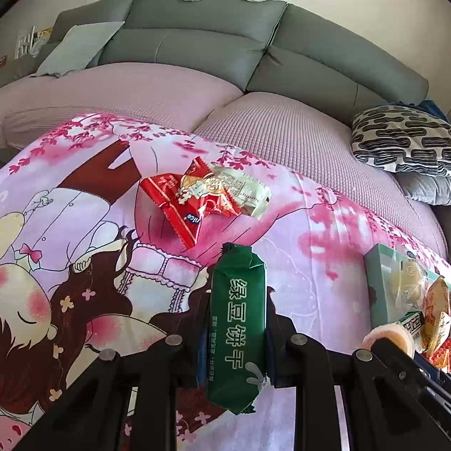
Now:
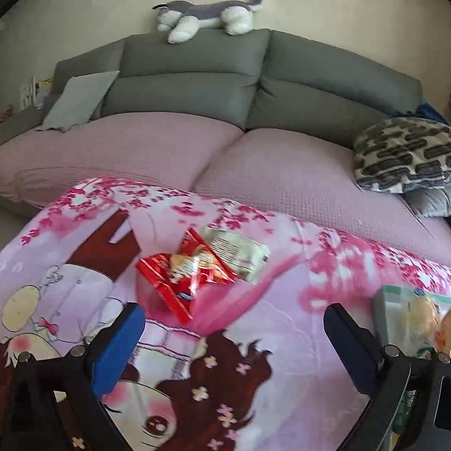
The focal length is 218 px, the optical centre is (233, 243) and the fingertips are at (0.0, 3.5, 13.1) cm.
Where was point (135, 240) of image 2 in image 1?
[135, 167]
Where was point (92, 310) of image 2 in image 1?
[83, 233]
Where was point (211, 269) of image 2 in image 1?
[219, 196]
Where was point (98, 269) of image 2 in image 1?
[94, 192]
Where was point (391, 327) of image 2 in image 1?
[384, 283]
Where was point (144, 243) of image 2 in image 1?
[145, 171]
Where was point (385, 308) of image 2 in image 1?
[379, 264]
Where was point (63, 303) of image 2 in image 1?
[51, 227]
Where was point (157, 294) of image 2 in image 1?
[159, 217]
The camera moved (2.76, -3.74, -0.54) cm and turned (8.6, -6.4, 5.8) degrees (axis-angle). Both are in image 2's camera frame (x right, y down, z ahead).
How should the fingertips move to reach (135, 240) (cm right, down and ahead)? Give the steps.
In image 1: (135, 167)
Lens distortion: too large to triangulate
Estimated depth: about 24.9 cm
Right of the camera: about -12.0 cm
Down from the camera: about -0.4 cm
From the fingertips = (right, down, depth) - fingertips = (-12.0, -0.4, 24.9) - (0.0, 3.5, 13.1) = (-12.0, -3.9, 11.8) cm
Would closing now pinch that exact spot? no
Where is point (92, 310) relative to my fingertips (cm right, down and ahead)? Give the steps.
In image 1: (83, 233)
Lens distortion: too large to triangulate
Estimated depth: about 17.7 cm
Right of the camera: about -14.0 cm
Down from the camera: about 6.6 cm
From the fingertips = (right, down, depth) - fingertips = (-14.0, 6.6, 17.7) - (0.0, 3.5, 13.1) = (-14.0, 3.1, 4.6) cm
Would closing now pinch that exact spot? no
